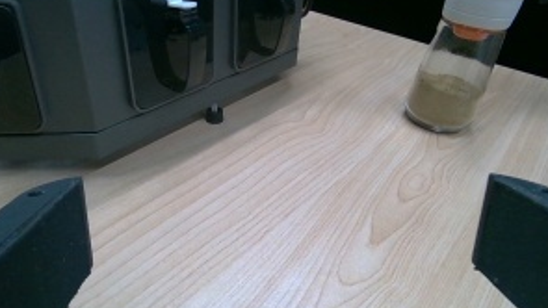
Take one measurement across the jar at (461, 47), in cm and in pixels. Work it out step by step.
Actual span ≈ 5.5 cm
Edges: (435, 38), (494, 60)
Span in the image = √((494 - 435)² + (60 - 38)²) = 63 px
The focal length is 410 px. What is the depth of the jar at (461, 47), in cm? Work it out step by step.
Depth = focal length · actual span / span in the image = 410 · 5.5 / 63 = 35.8 cm
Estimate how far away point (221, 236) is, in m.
0.270
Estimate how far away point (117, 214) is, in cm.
28.0
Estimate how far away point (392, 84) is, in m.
0.499
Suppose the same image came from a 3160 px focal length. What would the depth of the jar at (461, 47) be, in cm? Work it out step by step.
Depth = focal length · actual span / span in the image = 3160 · 5.5 / 63 = 275.9 cm
